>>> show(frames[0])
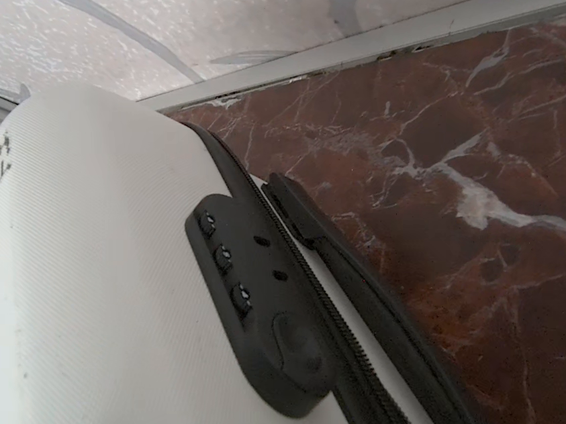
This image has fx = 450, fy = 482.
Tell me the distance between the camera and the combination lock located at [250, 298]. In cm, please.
about 14 centimeters
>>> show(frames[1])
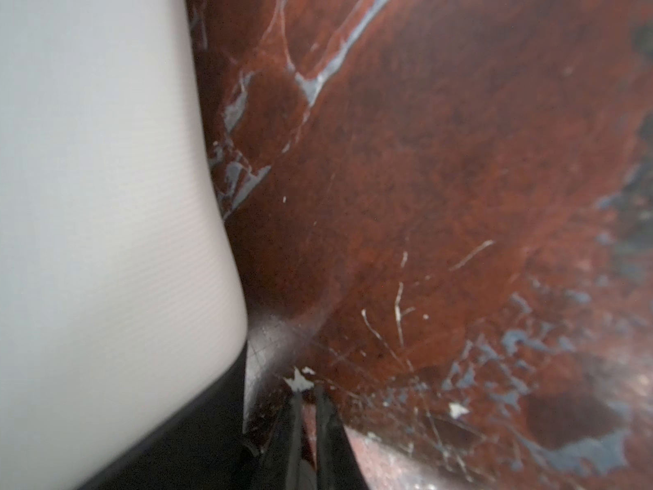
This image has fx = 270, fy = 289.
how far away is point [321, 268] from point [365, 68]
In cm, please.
about 5 centimeters
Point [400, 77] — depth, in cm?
about 7 centimeters
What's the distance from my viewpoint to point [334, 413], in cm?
about 8 centimeters
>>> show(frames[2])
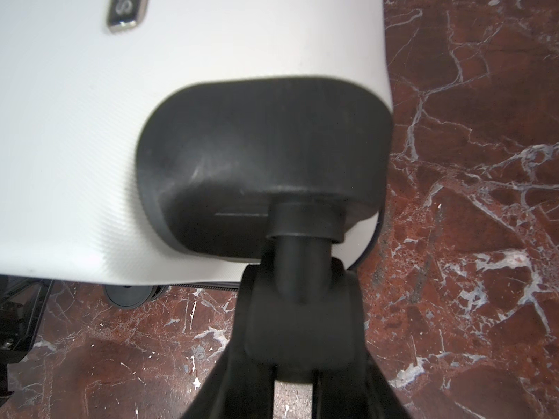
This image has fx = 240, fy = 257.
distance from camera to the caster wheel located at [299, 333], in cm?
about 6 centimeters
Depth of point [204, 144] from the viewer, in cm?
about 7 centimeters
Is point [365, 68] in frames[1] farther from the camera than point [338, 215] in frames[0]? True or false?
false
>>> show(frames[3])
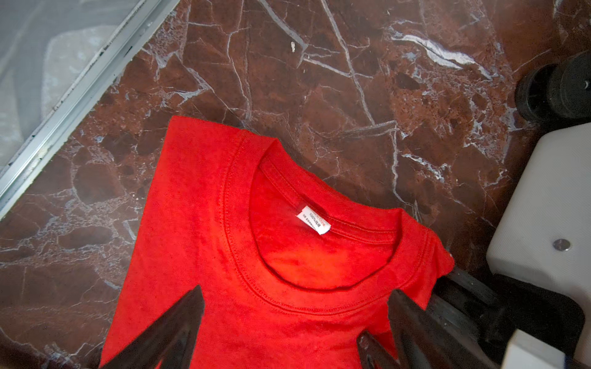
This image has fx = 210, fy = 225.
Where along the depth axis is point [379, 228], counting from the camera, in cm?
about 18 centimeters
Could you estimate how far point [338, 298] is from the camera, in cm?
about 18 centimeters
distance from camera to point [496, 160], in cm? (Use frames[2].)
about 25 centimeters
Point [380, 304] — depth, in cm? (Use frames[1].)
about 8 centimeters
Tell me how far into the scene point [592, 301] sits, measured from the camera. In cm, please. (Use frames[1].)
about 6 centimeters
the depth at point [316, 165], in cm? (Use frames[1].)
about 8 centimeters
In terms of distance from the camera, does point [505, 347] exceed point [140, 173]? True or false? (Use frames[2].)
true
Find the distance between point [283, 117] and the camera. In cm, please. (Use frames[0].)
about 39 centimeters
